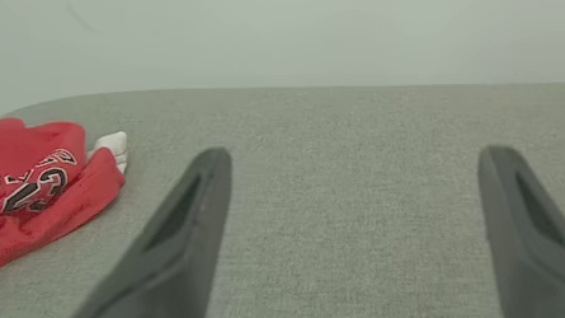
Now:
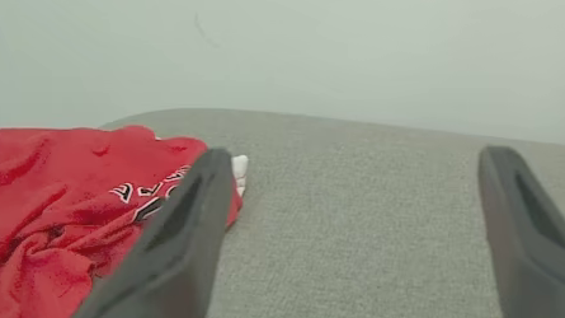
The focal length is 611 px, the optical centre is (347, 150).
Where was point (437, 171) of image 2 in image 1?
[321, 122]
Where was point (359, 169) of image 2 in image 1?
[244, 131]
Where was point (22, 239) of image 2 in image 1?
out of view
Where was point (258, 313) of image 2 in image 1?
hidden
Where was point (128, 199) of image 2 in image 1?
out of view
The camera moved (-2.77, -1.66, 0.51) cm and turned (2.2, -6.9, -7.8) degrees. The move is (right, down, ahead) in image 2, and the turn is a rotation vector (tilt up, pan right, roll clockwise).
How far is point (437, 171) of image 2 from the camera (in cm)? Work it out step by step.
Match in image 1: (321, 122)
Lens distortion: small
Corrected for the turn = (321, 122) rotated by (-2.2, 6.9, 7.8) degrees = (397, 147)
Disparity in x = 397 - 437 = -40 px
Pixels from centre = 397 - 347 = 50 px
Depth = (focal length · move right - pixels from centre · move ahead) / disparity = (611 · (-2.77) - 50 · 0.51) / (-40) = (-1692.47 - 25.5) / (-40) = -1717.97 / (-40) = 42.9 cm
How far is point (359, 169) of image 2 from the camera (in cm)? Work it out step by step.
Match in image 1: (244, 131)
Lens distortion: small
Corrected for the turn = (244, 131) rotated by (-2.2, 6.9, 7.8) degrees = (320, 146)
Disparity in x = 320 - 359 = -39 px
Pixels from centre = 320 - 347 = -27 px
Depth = (focal length · move right - pixels from centre · move ahead) / disparity = (611 · (-2.77) - (-27) · 0.51) / (-39) = (-1692.47 - (-13.77)) / (-39) = -1678.7 / (-39) = 43.0 cm
